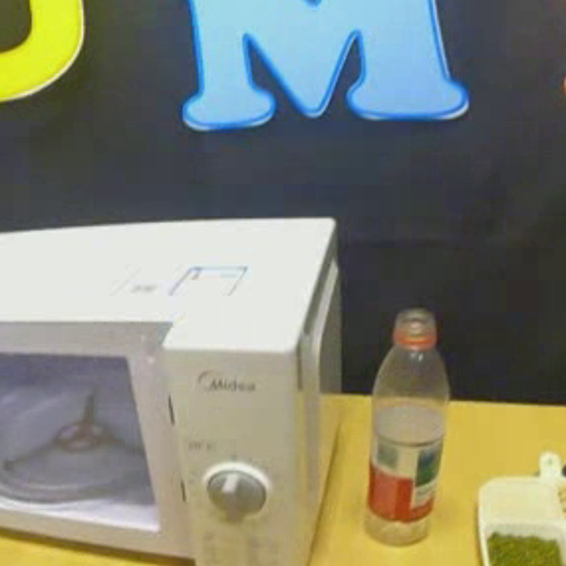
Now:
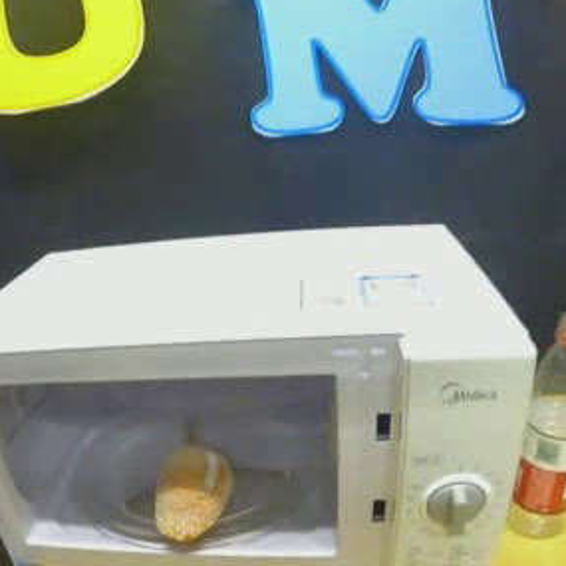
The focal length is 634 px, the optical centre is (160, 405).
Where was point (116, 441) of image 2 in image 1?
[24, 406]
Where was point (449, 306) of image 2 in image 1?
[247, 299]
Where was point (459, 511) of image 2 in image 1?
[232, 499]
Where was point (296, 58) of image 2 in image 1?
[228, 53]
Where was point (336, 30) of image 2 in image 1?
[269, 25]
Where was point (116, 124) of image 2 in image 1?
[62, 116]
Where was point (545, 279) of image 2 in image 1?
[476, 280]
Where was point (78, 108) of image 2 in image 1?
[25, 102]
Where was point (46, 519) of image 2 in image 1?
out of view
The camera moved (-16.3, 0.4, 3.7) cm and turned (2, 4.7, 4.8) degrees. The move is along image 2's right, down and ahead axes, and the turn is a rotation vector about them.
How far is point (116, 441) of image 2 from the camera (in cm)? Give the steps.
Match in image 1: (24, 406)
Lens distortion: small
Corrected for the turn = (24, 406) rotated by (-2, -4.7, -4.8) degrees = (-30, 442)
Shift in x = -30 - 116 = -146 px
Pixels from centre = -30 - 160 = -190 px
Depth = (focal length · move right - pixels from centre · move ahead) / shift = (634 · (-16.3) - (-190) · 3.7) / (-146) = (-10334.2 - (-703)) / (-146) = -9631.2 / (-146) = 66.0 cm
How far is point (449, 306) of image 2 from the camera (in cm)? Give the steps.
Match in image 1: (247, 299)
Lens distortion: too large to triangulate
Depth ≈ 37.1 cm
